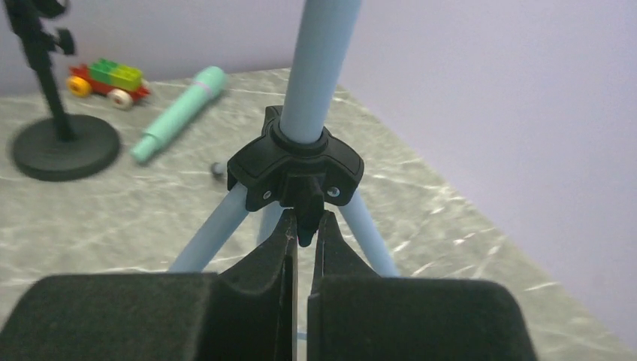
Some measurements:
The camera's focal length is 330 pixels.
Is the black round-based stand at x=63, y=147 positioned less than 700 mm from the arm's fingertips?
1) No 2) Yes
2
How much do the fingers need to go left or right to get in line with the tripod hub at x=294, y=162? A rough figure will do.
Left by 7 mm
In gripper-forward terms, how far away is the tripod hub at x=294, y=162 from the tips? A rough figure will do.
13 mm
